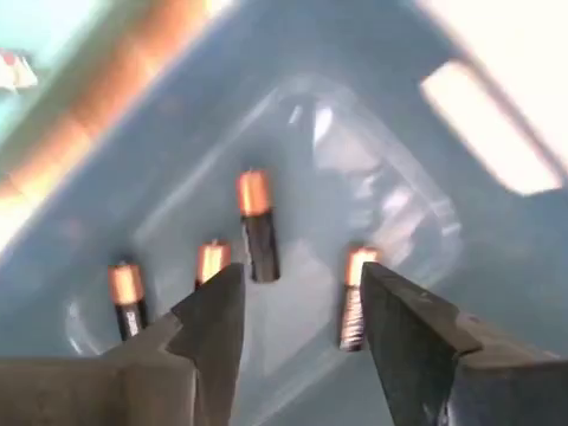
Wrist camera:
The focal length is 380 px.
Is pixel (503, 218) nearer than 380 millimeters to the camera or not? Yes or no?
yes

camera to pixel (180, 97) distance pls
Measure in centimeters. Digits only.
16.8

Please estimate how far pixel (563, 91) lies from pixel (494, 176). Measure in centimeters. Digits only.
4.5

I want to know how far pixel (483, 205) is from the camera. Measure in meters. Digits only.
0.182

